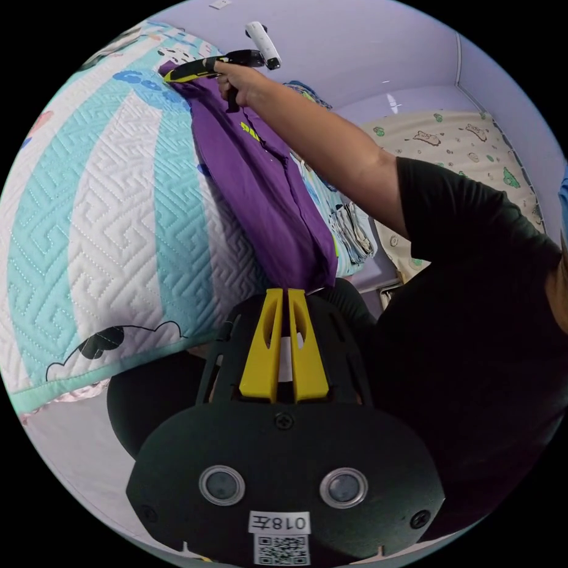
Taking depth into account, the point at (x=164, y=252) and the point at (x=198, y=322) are 7.7 cm apart.
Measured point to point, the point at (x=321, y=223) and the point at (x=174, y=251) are 45.5 cm apart.
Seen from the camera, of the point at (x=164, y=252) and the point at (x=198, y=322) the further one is the point at (x=198, y=322).
